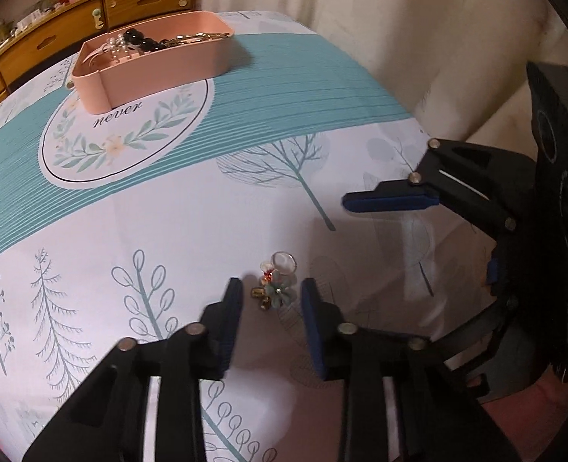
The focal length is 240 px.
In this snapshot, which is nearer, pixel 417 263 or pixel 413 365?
pixel 413 365

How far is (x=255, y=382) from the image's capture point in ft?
0.38

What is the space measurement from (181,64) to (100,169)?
125 mm

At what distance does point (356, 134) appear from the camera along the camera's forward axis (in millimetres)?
211

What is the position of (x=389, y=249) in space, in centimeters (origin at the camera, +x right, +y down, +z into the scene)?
(8.2, 1.5, 17.0)

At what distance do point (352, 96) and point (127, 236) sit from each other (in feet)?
0.89

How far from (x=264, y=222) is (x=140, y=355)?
0.369 feet

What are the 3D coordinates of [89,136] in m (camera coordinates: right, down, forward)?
(-0.179, -0.086, 0.148)

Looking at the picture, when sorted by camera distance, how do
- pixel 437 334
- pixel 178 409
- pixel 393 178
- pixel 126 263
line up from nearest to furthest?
pixel 178 409 < pixel 126 263 < pixel 437 334 < pixel 393 178

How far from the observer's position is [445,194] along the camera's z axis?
107 millimetres

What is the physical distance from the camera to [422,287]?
0.16 metres

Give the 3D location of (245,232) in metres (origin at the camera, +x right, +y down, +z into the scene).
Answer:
(-0.025, 0.001, 0.150)

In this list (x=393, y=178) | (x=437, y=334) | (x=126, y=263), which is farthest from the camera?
(x=393, y=178)

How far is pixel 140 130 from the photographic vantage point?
161 millimetres

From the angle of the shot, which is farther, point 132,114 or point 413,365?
point 132,114

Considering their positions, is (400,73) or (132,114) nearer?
(132,114)

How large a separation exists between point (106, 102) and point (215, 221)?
0.17 m

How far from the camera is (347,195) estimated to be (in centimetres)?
14.3

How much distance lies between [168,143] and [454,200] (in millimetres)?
202

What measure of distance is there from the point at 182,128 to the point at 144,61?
0.269 feet

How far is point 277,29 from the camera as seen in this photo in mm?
290

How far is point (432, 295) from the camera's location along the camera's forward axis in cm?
16.4

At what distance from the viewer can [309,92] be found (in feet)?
0.73
